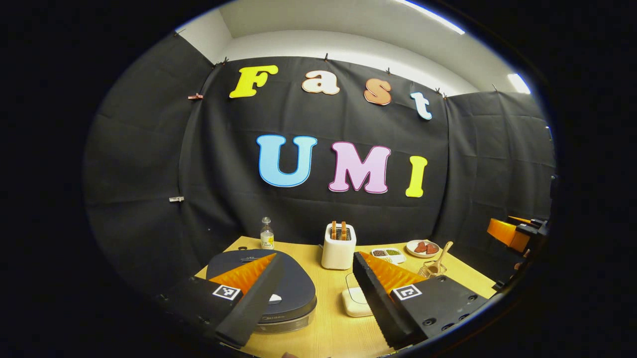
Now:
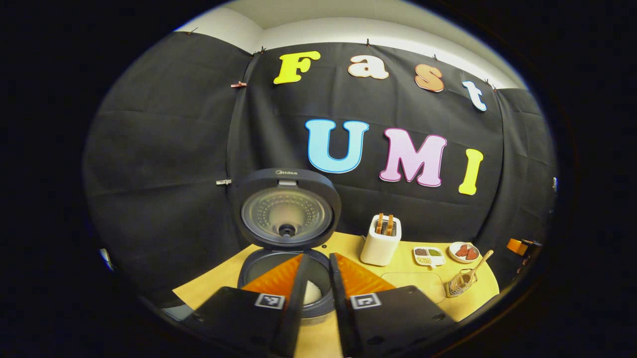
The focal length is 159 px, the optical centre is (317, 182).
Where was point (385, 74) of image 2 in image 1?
[336, 90]
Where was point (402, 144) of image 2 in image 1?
[349, 157]
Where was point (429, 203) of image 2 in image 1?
[378, 209]
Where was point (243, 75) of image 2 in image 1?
[201, 87]
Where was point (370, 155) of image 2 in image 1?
[318, 168]
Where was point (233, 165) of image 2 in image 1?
[185, 182]
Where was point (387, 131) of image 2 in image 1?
[334, 145]
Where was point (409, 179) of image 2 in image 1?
[356, 188]
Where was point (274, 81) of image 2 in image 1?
[230, 95]
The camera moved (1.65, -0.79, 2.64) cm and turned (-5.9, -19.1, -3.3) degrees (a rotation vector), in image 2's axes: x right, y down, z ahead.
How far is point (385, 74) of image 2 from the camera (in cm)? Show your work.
Same point in image 1: (336, 90)
Lens distortion: too large to triangulate
Depth by eye ~ 62.6 cm
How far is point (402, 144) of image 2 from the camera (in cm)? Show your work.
Same point in image 1: (349, 157)
Lens distortion: too large to triangulate
Depth by eye ~ 68.2 cm
